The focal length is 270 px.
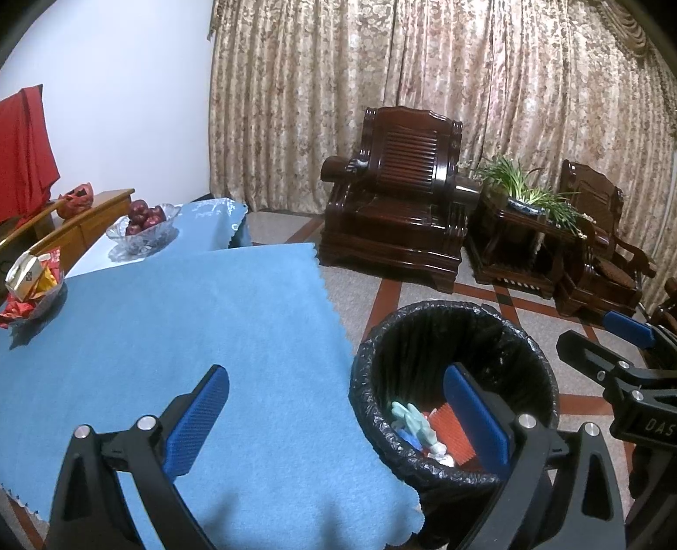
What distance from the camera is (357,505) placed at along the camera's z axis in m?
0.210

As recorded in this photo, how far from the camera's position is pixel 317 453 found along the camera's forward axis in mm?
266

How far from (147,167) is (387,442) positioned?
2302 mm

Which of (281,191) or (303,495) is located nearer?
(303,495)

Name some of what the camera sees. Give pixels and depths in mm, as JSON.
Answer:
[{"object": "potted plant", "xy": [523, 188], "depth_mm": 1313}, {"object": "orange sponge", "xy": [449, 432], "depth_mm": 424}, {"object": "pale green glove", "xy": [412, 421], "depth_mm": 437}, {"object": "black bag", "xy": [366, 349], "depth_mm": 375}, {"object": "blue cloth", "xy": [161, 332], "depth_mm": 406}]

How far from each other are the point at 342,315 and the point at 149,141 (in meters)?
1.973

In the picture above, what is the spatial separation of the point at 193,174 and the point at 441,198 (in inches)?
84.62

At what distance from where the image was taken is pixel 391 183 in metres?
1.752

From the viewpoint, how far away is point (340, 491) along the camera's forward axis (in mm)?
225

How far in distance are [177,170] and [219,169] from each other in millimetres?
476

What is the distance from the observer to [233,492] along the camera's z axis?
0.207m

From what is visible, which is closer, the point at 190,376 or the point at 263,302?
the point at 190,376

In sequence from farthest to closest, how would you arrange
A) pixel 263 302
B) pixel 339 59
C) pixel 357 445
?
1. pixel 339 59
2. pixel 263 302
3. pixel 357 445

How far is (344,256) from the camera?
60.34 inches

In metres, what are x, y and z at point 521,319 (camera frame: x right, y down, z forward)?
(1.022, 0.236, 1.221)

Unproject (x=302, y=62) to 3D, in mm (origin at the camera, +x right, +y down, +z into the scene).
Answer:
(-293, -1770, 1683)

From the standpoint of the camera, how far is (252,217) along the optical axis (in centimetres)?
227.8

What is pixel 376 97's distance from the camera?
65.95 inches
